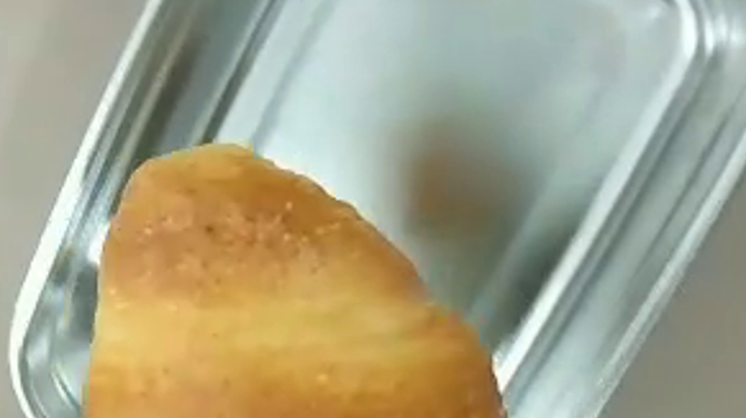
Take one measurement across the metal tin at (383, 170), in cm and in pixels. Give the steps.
Real size ~ 12.7 cm
Endpoints: (131, 39), (656, 311)
Size in pixels = sqrt((656 - 131)**2 + (311 - 39)**2) = 591 px
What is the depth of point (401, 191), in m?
0.25
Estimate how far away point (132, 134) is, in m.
0.21
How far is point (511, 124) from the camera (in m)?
0.24
